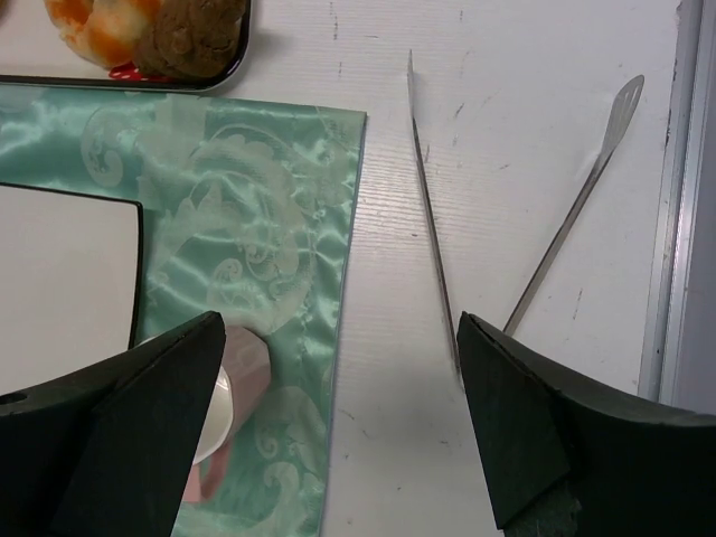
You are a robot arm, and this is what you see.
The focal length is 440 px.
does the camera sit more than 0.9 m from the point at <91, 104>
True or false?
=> false
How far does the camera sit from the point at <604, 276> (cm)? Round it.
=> about 35 cm
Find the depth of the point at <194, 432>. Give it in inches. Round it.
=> about 5 in
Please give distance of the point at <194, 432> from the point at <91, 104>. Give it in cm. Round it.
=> about 38 cm
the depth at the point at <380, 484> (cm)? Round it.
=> about 37 cm
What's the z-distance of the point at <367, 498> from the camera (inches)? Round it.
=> about 15 in
